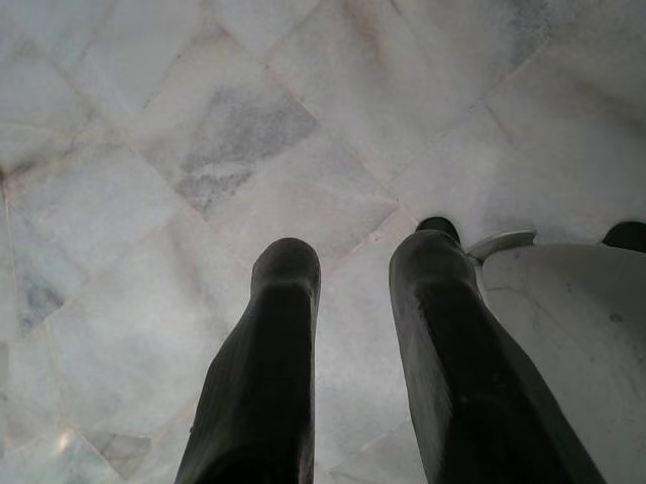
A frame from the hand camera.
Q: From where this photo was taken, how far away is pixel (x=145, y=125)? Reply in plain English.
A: It's about 654 mm away.
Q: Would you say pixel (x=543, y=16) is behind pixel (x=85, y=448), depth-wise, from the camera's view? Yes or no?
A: No.
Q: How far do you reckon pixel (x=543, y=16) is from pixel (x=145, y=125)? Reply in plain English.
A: Just about 602 mm.
